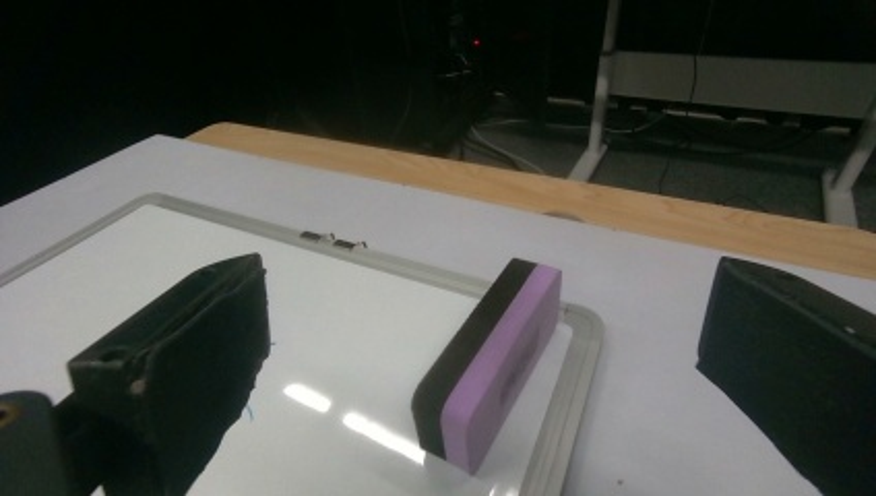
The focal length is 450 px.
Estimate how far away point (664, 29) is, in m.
1.535
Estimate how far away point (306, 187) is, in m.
0.460
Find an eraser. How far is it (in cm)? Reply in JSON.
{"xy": [476, 377], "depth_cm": 19.5}
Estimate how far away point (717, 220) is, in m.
0.395
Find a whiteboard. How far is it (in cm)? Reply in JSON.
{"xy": [368, 311], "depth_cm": 30.0}
